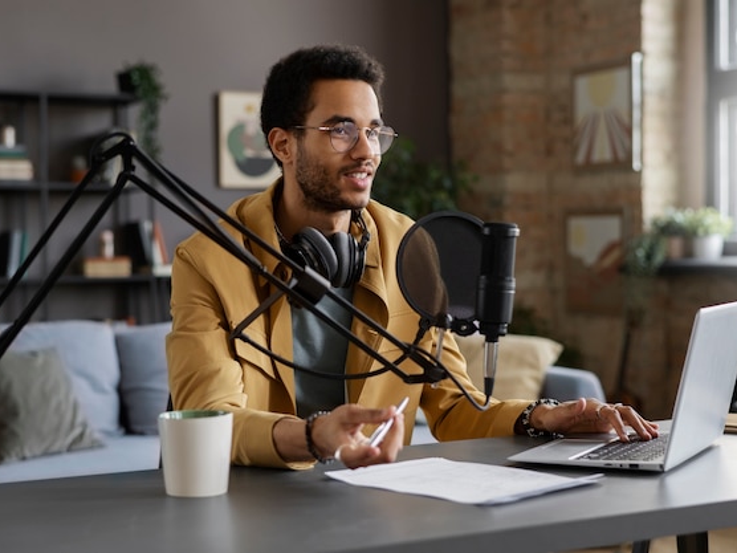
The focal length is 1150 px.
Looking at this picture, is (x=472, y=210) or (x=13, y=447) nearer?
(x=13, y=447)

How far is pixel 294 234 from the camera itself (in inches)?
80.1

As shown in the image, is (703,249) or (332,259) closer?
(332,259)

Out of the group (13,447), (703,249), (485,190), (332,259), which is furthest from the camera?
(485,190)

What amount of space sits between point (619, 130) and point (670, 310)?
91 centimetres

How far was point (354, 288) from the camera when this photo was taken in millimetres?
2021

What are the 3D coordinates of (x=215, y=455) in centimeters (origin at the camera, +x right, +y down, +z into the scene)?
(-18, 21, 135)

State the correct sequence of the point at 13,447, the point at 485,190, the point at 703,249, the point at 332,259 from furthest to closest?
the point at 485,190 > the point at 703,249 > the point at 13,447 > the point at 332,259

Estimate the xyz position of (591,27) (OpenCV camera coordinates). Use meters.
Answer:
(1.13, -1.26, 5.84)

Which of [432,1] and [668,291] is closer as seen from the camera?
[668,291]

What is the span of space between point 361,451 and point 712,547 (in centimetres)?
305

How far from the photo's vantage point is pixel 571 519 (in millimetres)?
1208

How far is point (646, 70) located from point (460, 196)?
1.38 metres

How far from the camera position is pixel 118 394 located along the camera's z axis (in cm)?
432

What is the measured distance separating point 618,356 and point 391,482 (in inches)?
177

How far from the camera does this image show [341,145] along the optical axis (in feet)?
6.29

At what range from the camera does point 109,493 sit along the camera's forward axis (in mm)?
1393

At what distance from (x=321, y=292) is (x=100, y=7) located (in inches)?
197

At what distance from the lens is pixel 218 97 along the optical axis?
6024 mm

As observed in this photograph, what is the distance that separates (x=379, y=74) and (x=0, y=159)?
12.4 ft

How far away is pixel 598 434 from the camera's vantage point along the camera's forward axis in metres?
1.76

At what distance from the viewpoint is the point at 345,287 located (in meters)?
2.01

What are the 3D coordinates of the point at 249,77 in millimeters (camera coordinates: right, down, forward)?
(-632, -1058, 6119)
